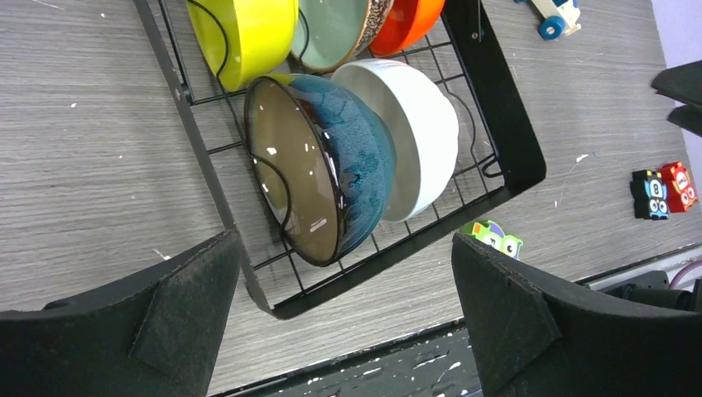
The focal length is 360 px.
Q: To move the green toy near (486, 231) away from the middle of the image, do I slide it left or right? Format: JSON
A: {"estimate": "right"}
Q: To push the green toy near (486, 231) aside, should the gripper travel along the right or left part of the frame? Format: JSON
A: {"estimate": "right"}
